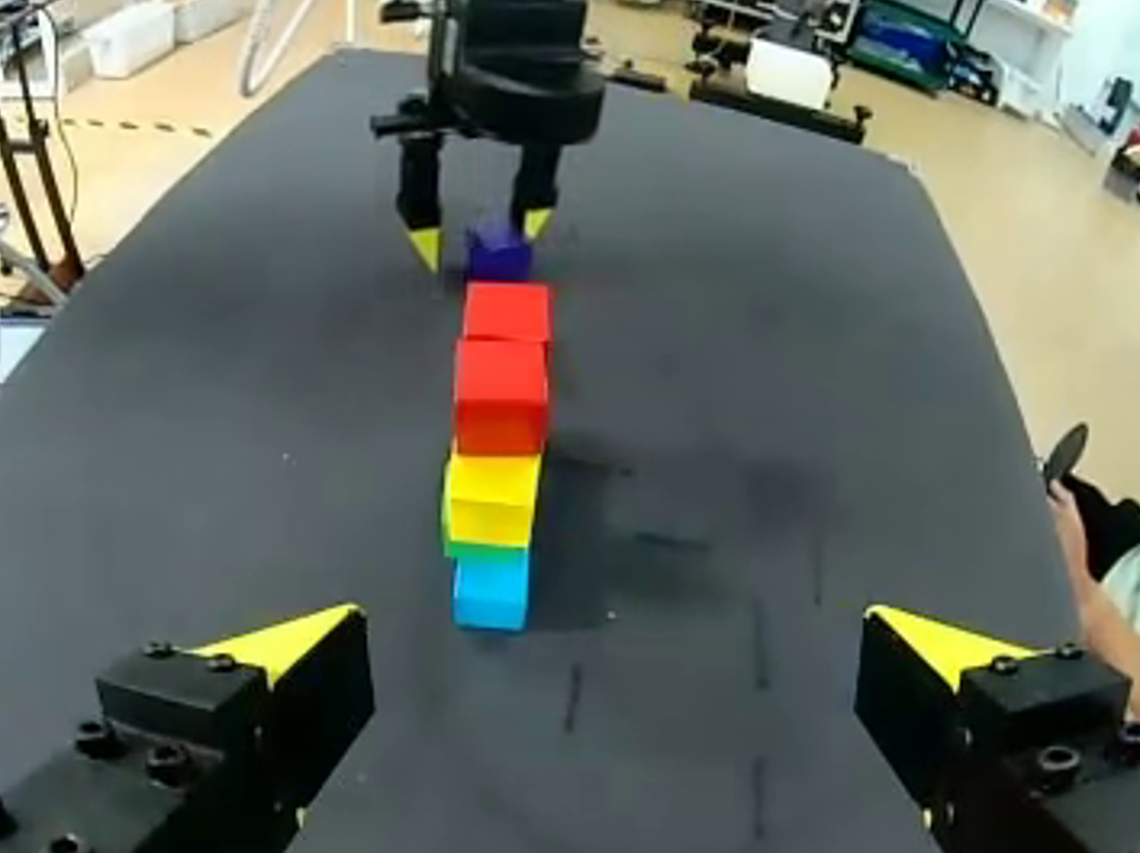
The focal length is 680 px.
**Question:** Wider than 20 millimetres? I mean the yellow cube located at <494, 490>.
**Answer:** yes

**Question:** Wider than 60 millimetres? I mean the red cube located at <500, 378>.
**Answer:** no

**Question:** what is distance of the small purple cube located at <500, 255> to the camera
[mm] Leave out the unit.
**Answer:** 416

